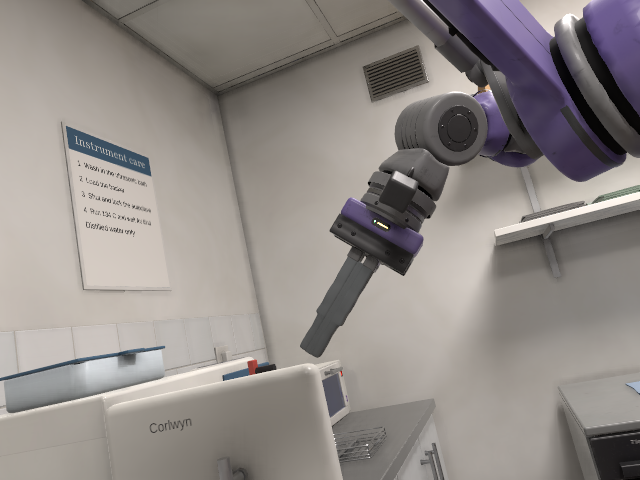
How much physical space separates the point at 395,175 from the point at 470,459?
169.1cm

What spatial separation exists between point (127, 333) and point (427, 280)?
108.4 centimetres

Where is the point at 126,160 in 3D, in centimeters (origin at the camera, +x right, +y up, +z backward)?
(-59.7, 24.5, -155.4)

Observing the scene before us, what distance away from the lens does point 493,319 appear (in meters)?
1.820

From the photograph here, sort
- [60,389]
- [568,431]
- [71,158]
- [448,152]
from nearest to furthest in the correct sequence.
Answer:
[448,152] < [60,389] < [71,158] < [568,431]

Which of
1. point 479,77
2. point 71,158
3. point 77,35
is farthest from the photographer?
point 77,35

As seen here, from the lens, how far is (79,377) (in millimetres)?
719

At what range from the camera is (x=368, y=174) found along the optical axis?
2035 mm

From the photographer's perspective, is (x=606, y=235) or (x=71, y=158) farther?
(x=606, y=235)

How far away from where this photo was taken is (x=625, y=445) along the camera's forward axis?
1.125m

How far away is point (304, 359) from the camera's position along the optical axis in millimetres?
2044

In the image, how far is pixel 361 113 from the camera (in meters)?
2.072

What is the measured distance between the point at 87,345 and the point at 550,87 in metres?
1.217

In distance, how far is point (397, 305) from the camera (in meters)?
1.941

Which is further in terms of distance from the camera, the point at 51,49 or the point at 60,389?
the point at 51,49

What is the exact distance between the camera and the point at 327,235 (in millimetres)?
2067

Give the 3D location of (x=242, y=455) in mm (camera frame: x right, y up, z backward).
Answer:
(-79, -218, -510)

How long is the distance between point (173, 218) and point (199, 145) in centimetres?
44.0

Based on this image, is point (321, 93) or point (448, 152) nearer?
point (448, 152)

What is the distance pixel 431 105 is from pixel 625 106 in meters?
0.192

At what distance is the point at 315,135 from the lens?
2.131 meters

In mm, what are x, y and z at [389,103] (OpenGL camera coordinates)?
(281, 552, -2036)

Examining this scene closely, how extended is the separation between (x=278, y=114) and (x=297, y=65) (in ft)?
0.747
